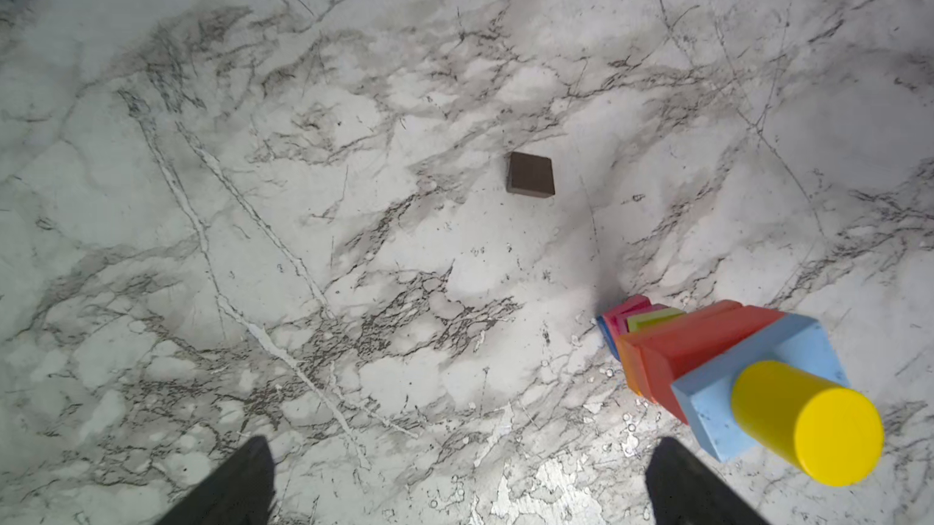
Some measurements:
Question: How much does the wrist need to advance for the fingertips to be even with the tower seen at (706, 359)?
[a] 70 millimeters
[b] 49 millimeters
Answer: a

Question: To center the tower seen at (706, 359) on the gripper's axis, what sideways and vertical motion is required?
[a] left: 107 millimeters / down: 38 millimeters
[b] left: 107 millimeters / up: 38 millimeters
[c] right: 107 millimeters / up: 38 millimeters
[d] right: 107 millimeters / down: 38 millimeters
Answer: d

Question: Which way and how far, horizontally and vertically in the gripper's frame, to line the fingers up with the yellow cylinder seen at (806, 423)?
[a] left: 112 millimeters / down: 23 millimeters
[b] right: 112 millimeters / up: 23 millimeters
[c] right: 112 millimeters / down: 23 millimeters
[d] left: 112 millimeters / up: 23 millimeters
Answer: c

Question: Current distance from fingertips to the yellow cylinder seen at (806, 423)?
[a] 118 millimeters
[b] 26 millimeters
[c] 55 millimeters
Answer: a

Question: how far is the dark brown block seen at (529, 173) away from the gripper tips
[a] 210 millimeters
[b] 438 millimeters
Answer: a

